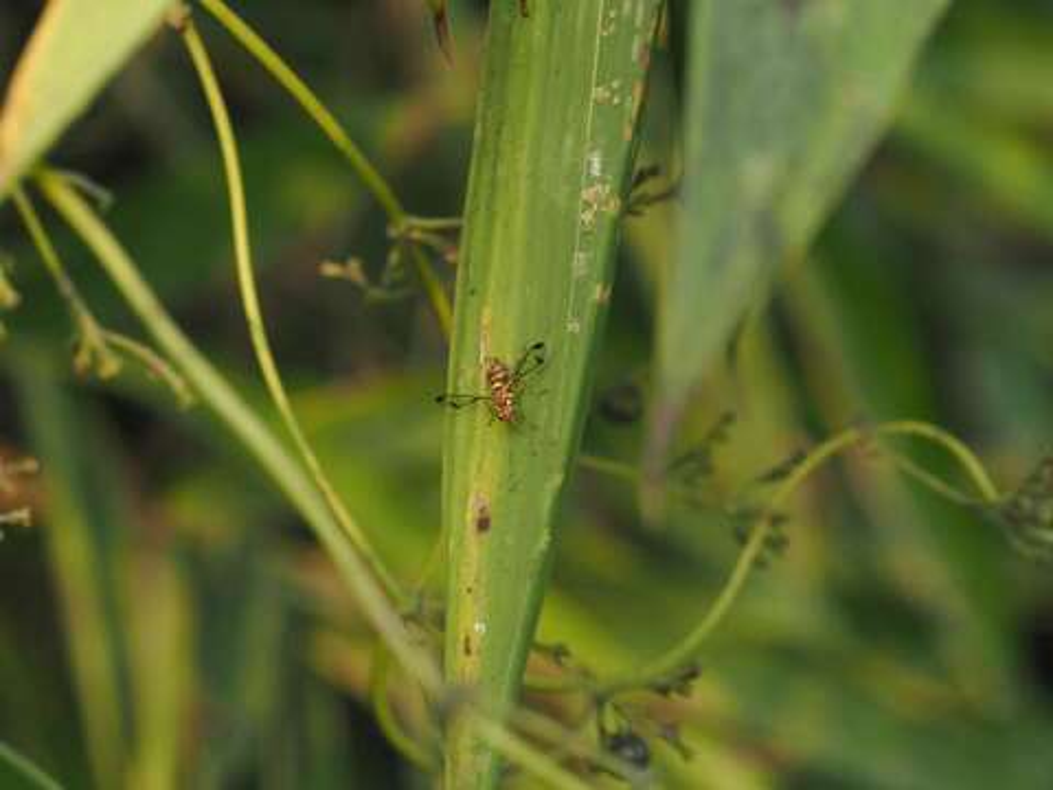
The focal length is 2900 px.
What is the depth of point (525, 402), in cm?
25.0
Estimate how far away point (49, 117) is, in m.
0.220
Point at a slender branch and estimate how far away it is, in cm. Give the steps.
Location: (255, 310)
Edges: (180, 29), (400, 604)
Size in the image = sqrt((400 - 180)^2 + (604 - 29)^2) = 616 px
Real size: about 5.7 cm
Distance = focal length * real size / size in the image = 2900 * 5.7 / 616 = 26.8 cm
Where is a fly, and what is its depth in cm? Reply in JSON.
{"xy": [501, 385], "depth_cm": 25.1}
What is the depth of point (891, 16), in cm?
22.6
